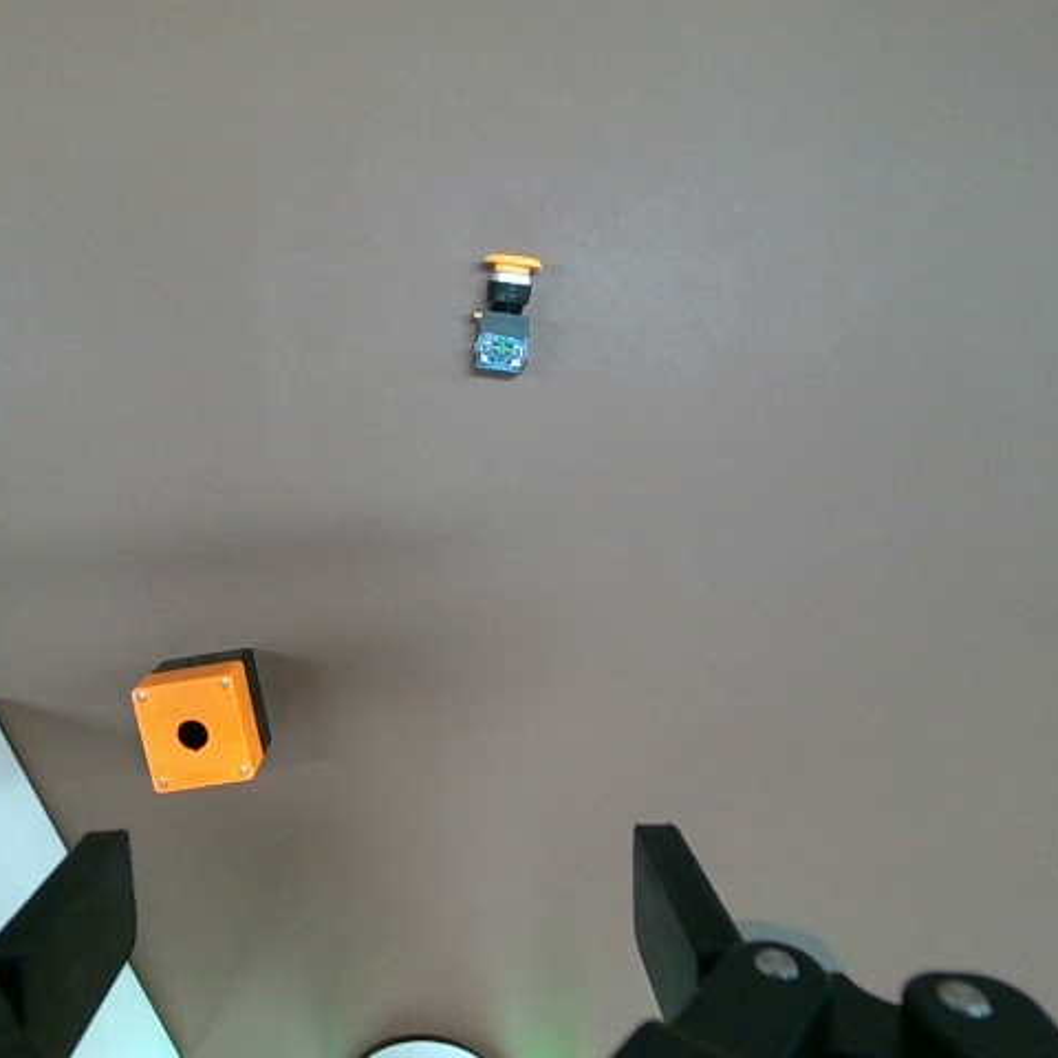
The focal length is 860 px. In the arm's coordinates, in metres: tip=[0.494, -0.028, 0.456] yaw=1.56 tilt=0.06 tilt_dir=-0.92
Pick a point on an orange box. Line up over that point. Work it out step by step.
Orange box: pixel (201, 715)
Where the gripper would land: (447, 518)
Gap right in the picture ≈ -0.167 m
Gap up in the picture ≈ -0.127 m
Picture right, in the arm's axes = (cos(yaw), sin(yaw)) = (cos(1.56), sin(1.56)) = (0.011, 1.000)
Picture up, in the arm's axes = (-sin(yaw), cos(yaw)) = (-1.000, 0.011)
Move = gap right × picture right + gap up × picture up = -0.167 × (0.011, 1.000) + (-0.127) × (-1.000, 0.011) = (0.125, -0.168) m
New position = tip + move = (0.494, -0.028) + (0.125, -0.168) = (0.619, -0.196) m
Length of the move = √(0.125² + (-0.168)²) = 0.209 m
Lined up already (within 0.02 m)? 0.209 ≥ 0.02, so no
